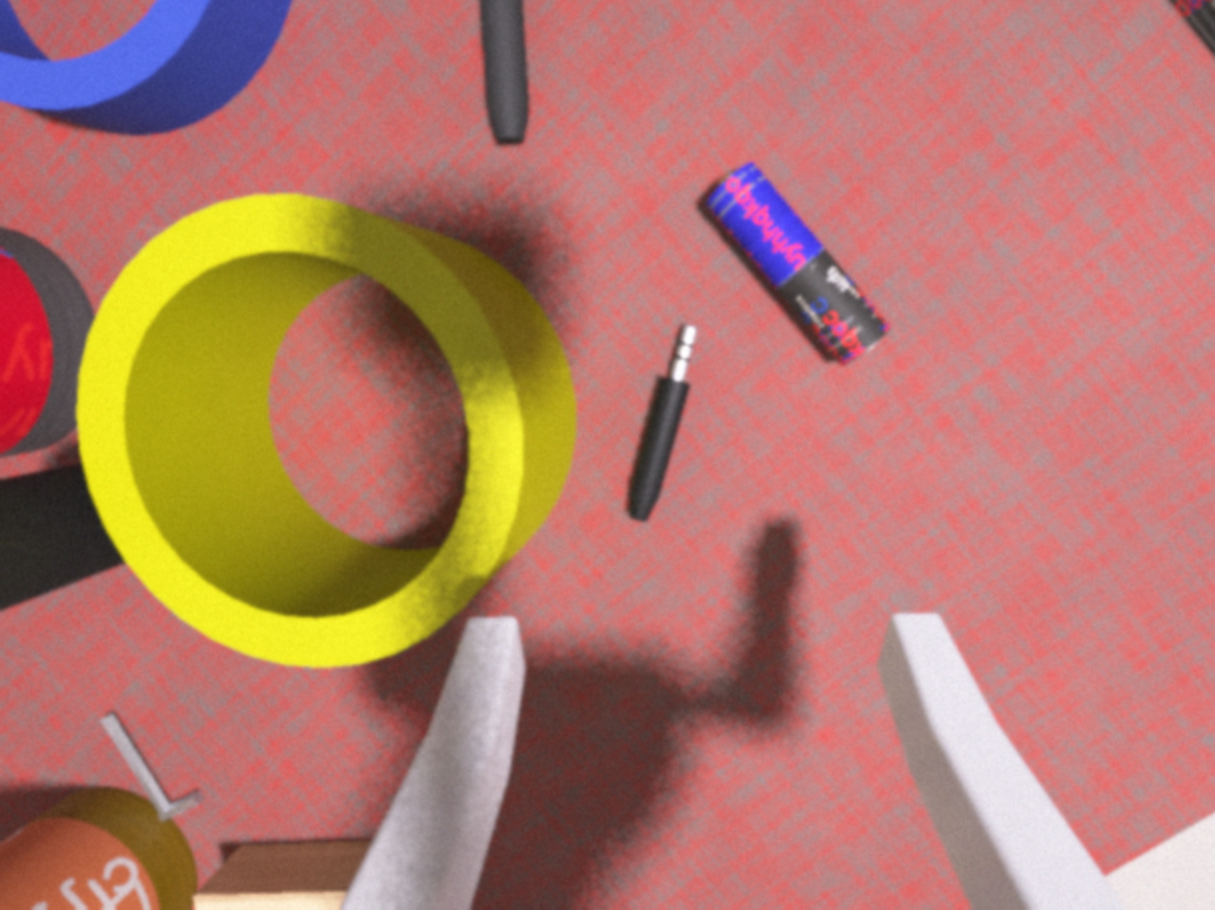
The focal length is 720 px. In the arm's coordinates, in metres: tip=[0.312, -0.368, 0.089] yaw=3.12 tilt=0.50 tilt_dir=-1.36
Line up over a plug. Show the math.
Plug: at (661, 433)
Where the gripper would land: (712, 546)
Gap right in the image ≈ -0.013 m
Gap up in the image ≈ 0.031 m
Image right, in the arm's axes = (cos(yaw), sin(yaw)) = (cos(3.12), sin(3.12)) = (-1.000, 0.022)
Image up, in the arm's axes = (-sin(yaw), cos(yaw)) = (-0.022, -1.000)
Move = gap right × image right + gap up × image up = -0.013 × (-1.000, 0.022) + 0.031 × (-0.022, -1.000) = (0.012, -0.031) m
Goal = tip + move = (0.312, -0.368) + (0.012, -0.031) = (0.324, -0.399) m
Length of the move = √(0.012² + (-0.031)²) = 0.033 m
Already lined up (within 0.02 m)? 0.033 ≥ 0.02, so no
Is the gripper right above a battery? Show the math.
Battery: at (797, 265)
Where the gripper would land: (712, 546)
Gap right in the image ≈ 0.020 m
Gap up in the image ≈ 0.069 m
Image right, in the arm's axes = (cos(yaw), sin(yaw)) = (cos(3.12), sin(3.12)) = (-1.000, 0.022)
Image up, in the arm's axes = (-sin(yaw), cos(yaw)) = (-0.022, -1.000)
Move = gap right × image right + gap up × image up = 0.020 × (-1.000, 0.022) + 0.069 × (-0.022, -1.000) = (-0.022, -0.069) m
Goal = tip + move = (0.312, -0.368) + (-0.022, -0.069) = (0.290, -0.437) m
Length of the move = √((-0.022)² + (-0.069)²) = 0.072 m
Lined up (within 0.02 m)? 0.072 ≥ 0.02, so no
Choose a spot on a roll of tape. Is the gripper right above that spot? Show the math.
Roll of tape: at (221, 459)
Where the gripper would land: (712, 546)
Gap right in the image ≈ -0.122 m
Gap up in the image ≈ 0.025 m
Image right, in the arm's axes = (cos(yaw), sin(yaw)) = (cos(3.12), sin(3.12)) = (-1.000, 0.022)
Image up, in the arm's axes = (-sin(yaw), cos(yaw)) = (-0.022, -1.000)
Move = gap right × image right + gap up × image up = -0.122 × (-1.000, 0.022) + 0.025 × (-0.022, -1.000) = (0.121, -0.028) m
Goal = tip + move = (0.312, -0.368) + (0.121, -0.028) = (0.433, -0.396) m
Length of the move = √(0.121² + (-0.028)²) = 0.124 m
Lined up (within 0.02 m)? 0.124 ≥ 0.02, so no
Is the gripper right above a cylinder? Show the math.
Cylinder: at (51, 535)
Where the gripper would land: (712, 546)
Gap right in the image ≈ -0.139 m
Gap up in the image ≈ 0.014 m
Image right, in the arm's axes = (cos(yaw), sin(yaw)) = (cos(3.12), sin(3.12)) = (-1.000, 0.022)
Image up, in the arm's axes = (-sin(yaw), cos(yaw)) = (-0.022, -1.000)
Move = gap right × image right + gap up × image up = -0.139 × (-1.000, 0.022) + 0.014 × (-0.022, -1.000) = (0.139, -0.017) m
Goal = tip + move = (0.312, -0.368) + (0.139, -0.017) = (0.451, -0.385) m
Length of the move = √(0.139² + (-0.017)²) = 0.140 m
Lined up (within 0.02 m)? 0.140 ≥ 0.02, so no
